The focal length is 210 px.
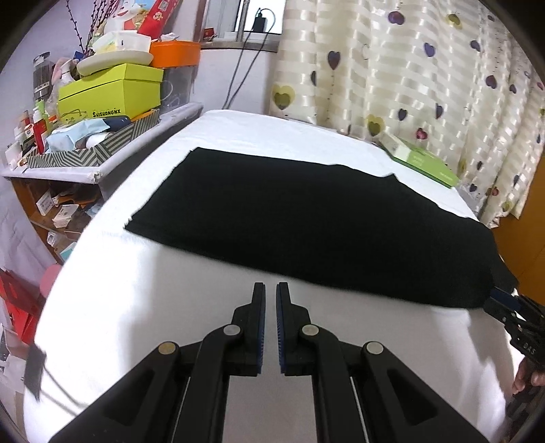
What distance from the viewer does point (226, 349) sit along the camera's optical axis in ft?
0.22

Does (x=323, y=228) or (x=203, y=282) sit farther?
(x=323, y=228)

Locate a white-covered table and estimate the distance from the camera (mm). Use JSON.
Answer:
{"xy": [136, 307], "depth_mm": 118}

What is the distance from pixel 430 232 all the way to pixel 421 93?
1.726ft

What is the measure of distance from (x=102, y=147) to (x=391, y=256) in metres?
0.43

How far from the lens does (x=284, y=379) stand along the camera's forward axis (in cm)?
10.6

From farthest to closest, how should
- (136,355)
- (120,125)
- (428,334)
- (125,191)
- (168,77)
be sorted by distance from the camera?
(168,77)
(120,125)
(125,191)
(428,334)
(136,355)

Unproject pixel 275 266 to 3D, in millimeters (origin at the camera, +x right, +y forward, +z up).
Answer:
(5, 158, -25)

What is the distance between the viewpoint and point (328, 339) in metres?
0.07

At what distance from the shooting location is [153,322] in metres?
0.12

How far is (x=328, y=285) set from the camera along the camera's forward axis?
0.16 m

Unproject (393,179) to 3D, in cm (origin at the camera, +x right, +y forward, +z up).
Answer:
(20.5, 29.2, 9.1)

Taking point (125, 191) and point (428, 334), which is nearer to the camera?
point (428, 334)

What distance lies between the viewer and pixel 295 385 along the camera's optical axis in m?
0.10

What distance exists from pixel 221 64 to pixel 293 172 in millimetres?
536

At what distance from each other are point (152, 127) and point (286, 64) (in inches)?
14.03

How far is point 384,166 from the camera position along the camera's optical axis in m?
0.38

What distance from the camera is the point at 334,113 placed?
0.50 m

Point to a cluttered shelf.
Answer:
(102, 102)
